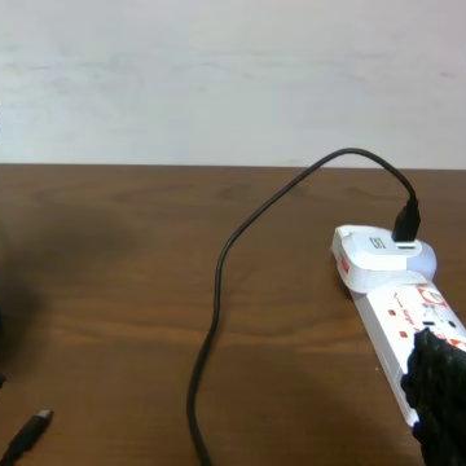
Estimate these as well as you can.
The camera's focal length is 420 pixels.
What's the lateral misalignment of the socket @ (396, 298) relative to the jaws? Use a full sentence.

Measured left/right from the fingertips, the socket @ (396, 298) sits 6.1 in right.

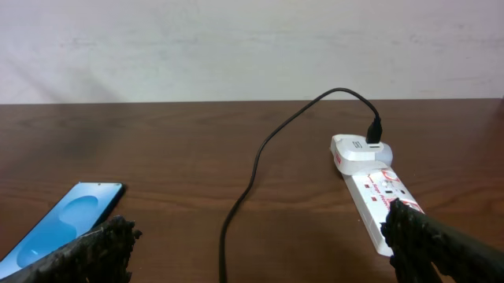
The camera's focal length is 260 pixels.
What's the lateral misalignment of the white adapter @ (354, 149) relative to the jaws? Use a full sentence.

Measured left/right from the fingertips, the white adapter @ (354, 149) sits 5.2 in right.

